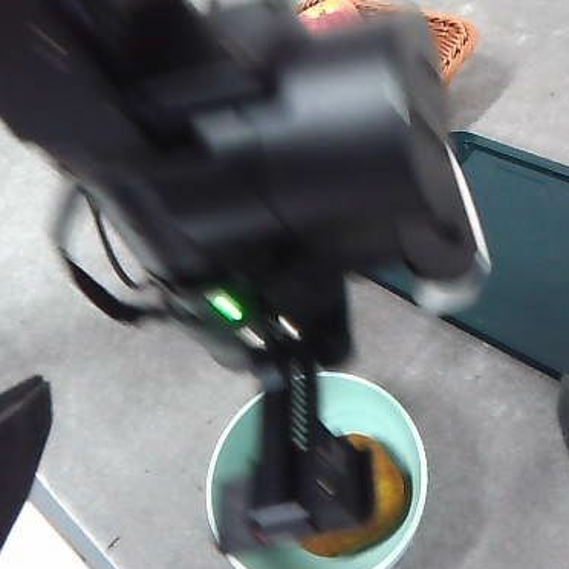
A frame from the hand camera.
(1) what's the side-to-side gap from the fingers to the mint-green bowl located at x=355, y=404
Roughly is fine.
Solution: 30 millimetres right
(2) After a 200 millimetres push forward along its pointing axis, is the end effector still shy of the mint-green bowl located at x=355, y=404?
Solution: Yep
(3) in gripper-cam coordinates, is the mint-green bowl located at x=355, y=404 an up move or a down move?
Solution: Down
